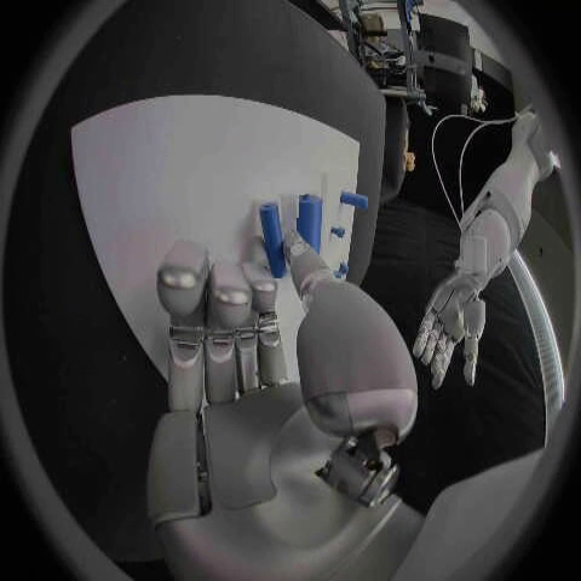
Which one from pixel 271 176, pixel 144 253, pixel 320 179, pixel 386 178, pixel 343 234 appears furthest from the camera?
pixel 386 178

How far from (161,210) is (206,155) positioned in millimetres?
38

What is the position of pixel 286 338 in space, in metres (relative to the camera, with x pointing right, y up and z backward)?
(0.001, -0.053, -0.217)

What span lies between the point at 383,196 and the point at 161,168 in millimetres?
1518

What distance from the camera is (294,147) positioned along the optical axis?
13.3cm

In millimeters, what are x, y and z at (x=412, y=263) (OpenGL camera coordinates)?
(1178, 195, -1236)

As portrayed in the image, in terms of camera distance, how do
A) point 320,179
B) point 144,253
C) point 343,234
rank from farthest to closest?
1. point 343,234
2. point 320,179
3. point 144,253

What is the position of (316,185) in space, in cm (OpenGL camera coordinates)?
(3.6, 9.7, -17.4)

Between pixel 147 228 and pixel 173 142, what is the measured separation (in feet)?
0.14

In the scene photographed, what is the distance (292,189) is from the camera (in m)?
0.15

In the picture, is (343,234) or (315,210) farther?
(343,234)

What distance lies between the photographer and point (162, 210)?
0.07m

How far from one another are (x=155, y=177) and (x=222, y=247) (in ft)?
0.19

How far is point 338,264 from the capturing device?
1.007ft

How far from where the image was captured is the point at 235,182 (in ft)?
0.34

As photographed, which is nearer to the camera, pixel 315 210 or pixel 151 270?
pixel 151 270

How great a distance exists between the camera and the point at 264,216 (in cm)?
11.5

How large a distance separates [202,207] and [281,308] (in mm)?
121

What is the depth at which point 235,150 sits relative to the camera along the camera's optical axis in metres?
0.09

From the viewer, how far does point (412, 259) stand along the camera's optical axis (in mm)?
1264

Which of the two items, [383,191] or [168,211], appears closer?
[168,211]

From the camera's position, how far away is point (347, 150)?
218mm

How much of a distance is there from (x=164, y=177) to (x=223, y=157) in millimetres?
40
